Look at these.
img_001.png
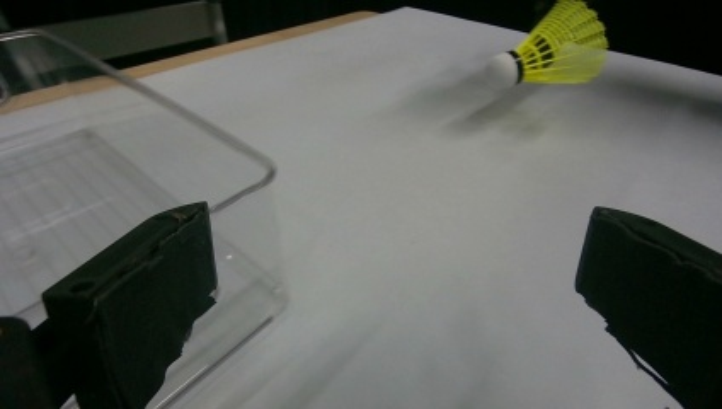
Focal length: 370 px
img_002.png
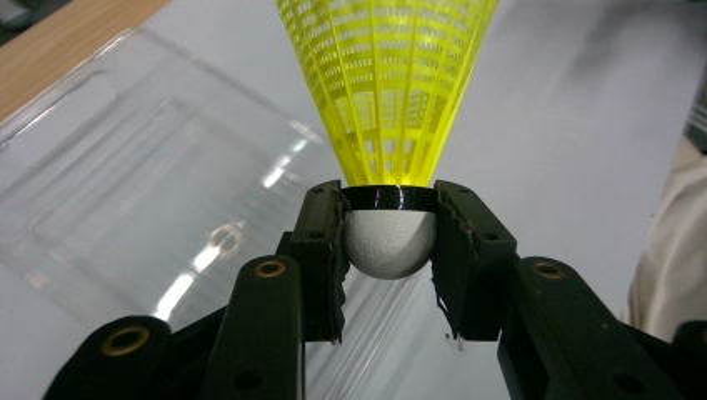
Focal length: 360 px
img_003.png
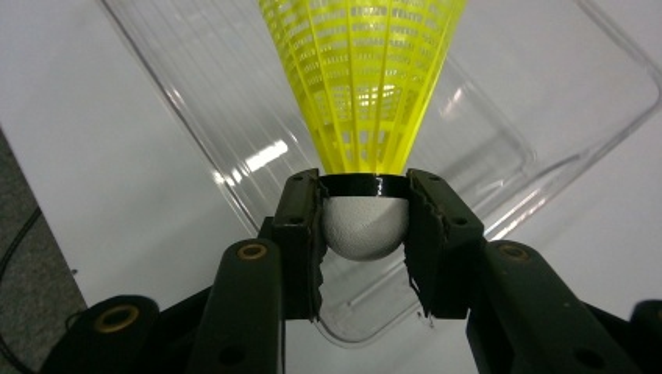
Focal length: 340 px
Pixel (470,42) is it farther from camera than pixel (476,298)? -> yes
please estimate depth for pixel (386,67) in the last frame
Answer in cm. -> approximately 7.7cm
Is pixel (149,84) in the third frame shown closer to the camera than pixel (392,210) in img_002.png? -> no
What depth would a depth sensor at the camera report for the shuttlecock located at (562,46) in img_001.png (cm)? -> approximately 28.0cm
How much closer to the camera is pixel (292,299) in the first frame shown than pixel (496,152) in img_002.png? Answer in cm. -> 14.7cm
